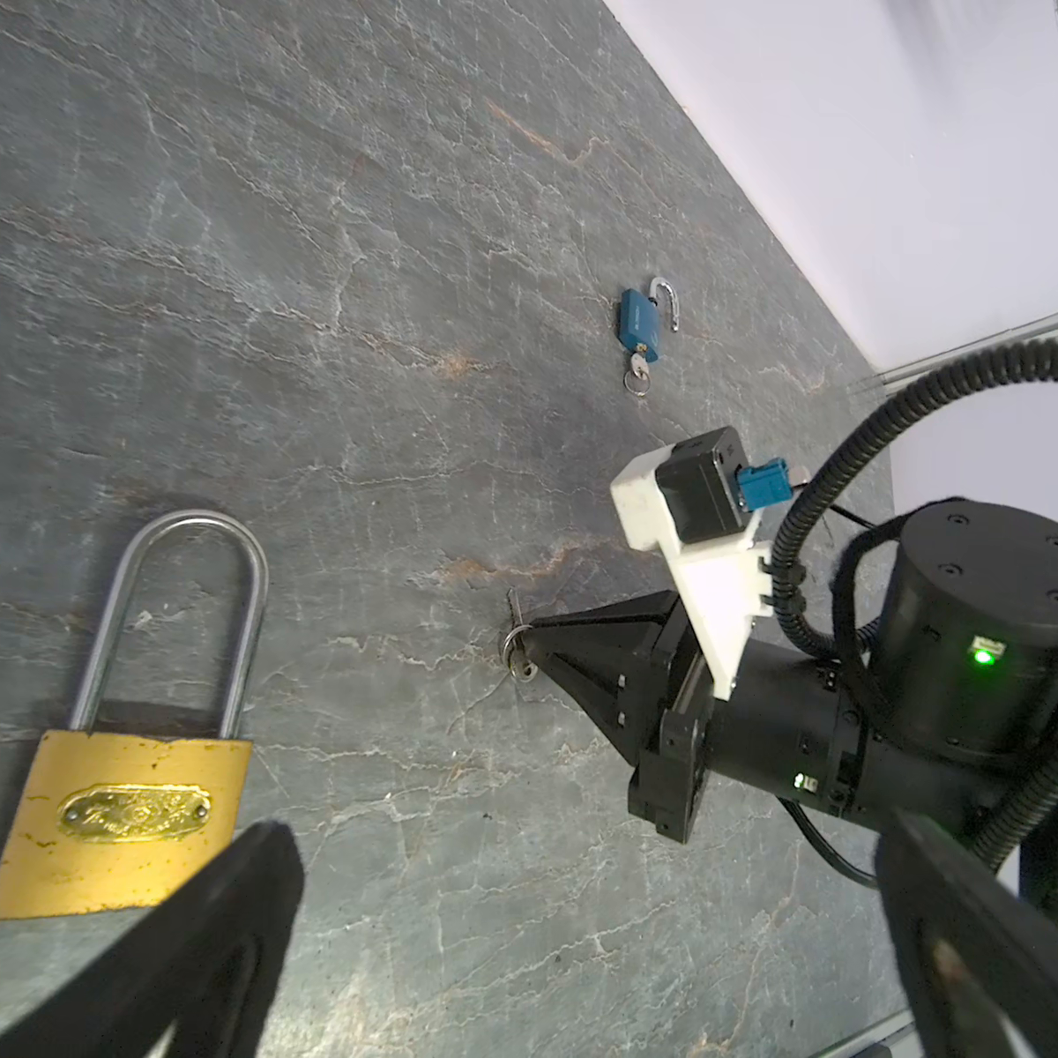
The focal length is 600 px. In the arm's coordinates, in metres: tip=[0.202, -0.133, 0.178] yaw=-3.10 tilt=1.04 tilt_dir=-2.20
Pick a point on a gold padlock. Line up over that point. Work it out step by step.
Gold padlock: at (127, 806)
Where the gripper would land: (229, 782)
Error right in the image ≈ -0.028 m
Error up in the image ≈ -0.003 m
Image right, in the arm's axes = (cos(yaw), sin(yaw)) = (cos(-3.10), sin(-3.10)) = (-0.999, -0.042)
Image up, in the arm's axes = (-sin(yaw), cos(yaw)) = (0.042, -0.999)
Move = error right * image right + error up * image up = -0.028 * (-0.999, -0.042) + (-0.003) * (0.042, -0.999) = (0.028, 0.004) m
Goal = tip + move = (0.202, -0.133) + (0.028, 0.004) = (0.230, -0.129) m
Distance to move = sqrt(0.028^2 + 0.004^2) = 0.028 m
Lined up before moving (within 0.02 m)? 0.028 >= 0.02, so no
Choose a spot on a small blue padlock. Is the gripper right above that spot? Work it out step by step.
Small blue padlock: at (638, 310)
Where the gripper would land: (229, 782)
Error right in the image ≈ 0.218 m
Error up in the image ≈ 0.267 m
Image right, in the arm's axes = (cos(yaw), sin(yaw)) = (cos(-3.10), sin(-3.10)) = (-0.999, -0.042)
Image up, in the arm's axes = (-sin(yaw), cos(yaw)) = (0.042, -0.999)
Move = error right * image right + error up * image up = 0.218 * (-0.999, -0.042) + 0.267 * (0.042, -0.999) = (-0.207, -0.276) m
Goal = tip + move = (0.202, -0.133) + (-0.207, -0.276) = (-0.005, -0.409) m
Distance to move = sqrt((-0.207)^2 + (-0.276)^2) = 0.345 m
Lined up (within 0.02 m)? 0.345 >= 0.02, so no
